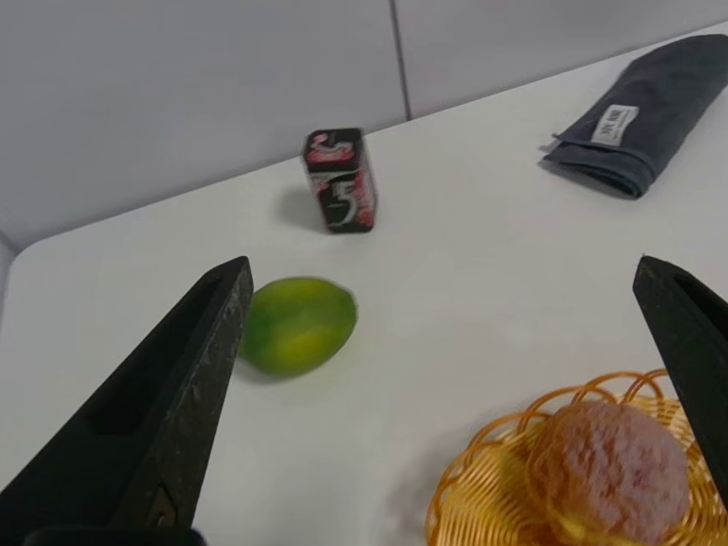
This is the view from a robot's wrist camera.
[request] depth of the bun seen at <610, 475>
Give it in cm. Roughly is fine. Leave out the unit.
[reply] 23
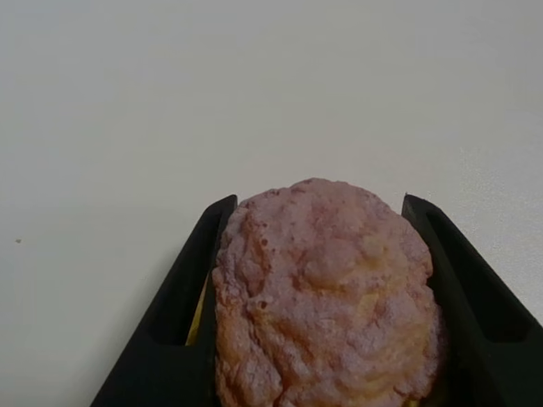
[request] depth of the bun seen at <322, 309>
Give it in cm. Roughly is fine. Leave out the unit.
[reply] 9
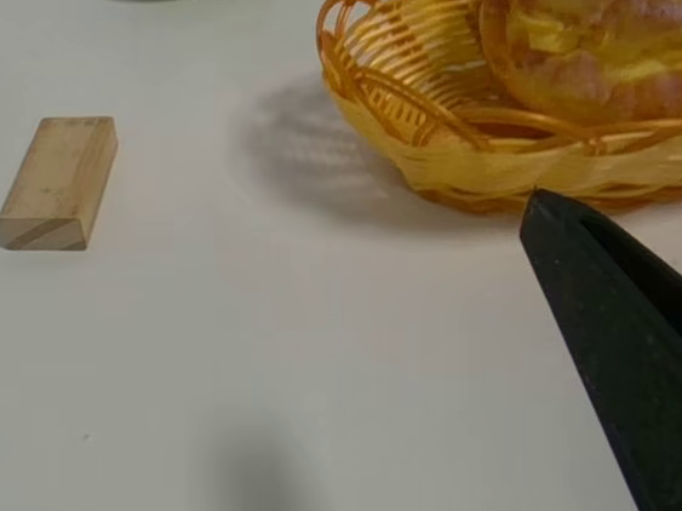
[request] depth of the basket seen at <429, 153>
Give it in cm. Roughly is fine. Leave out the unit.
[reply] 25
